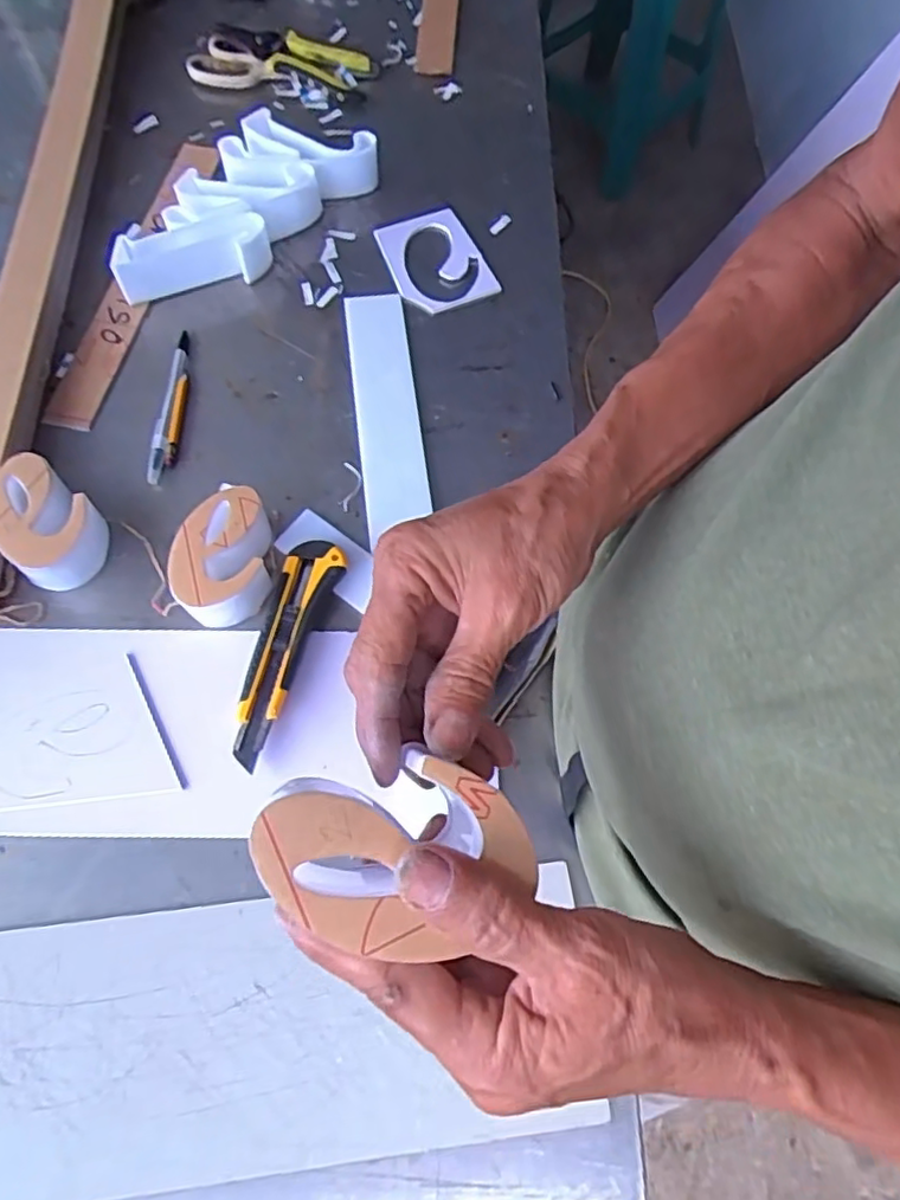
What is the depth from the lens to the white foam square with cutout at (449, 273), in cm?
64.6
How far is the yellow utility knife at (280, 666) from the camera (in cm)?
48.8
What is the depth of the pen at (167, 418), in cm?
57.5
